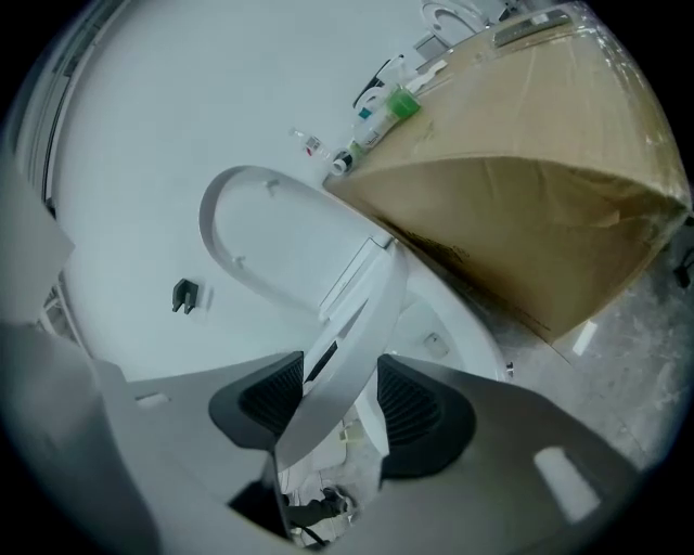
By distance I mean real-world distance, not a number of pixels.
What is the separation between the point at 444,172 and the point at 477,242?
0.125 metres

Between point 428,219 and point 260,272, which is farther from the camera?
point 260,272

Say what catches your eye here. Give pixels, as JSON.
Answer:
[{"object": "seat", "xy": [348, 348]}]

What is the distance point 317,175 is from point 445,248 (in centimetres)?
55.5

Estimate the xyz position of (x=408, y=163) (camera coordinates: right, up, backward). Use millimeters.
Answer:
(70, 122, -155)

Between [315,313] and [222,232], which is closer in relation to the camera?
[222,232]

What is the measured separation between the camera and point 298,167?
0.577 meters

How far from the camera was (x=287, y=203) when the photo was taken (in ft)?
1.372

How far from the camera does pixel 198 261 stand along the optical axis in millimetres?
633

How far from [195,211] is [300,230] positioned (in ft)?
1.749

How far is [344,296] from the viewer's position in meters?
0.520

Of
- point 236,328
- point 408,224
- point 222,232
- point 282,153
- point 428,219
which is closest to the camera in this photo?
point 428,219

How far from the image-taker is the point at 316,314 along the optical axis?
1.889 ft

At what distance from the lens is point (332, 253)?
49.6 centimetres

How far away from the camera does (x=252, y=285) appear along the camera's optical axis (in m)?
0.492

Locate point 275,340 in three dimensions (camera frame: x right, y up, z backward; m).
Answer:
(-0.441, -0.436, -0.966)

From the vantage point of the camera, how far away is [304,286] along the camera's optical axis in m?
0.540

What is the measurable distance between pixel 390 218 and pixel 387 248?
8.8 centimetres
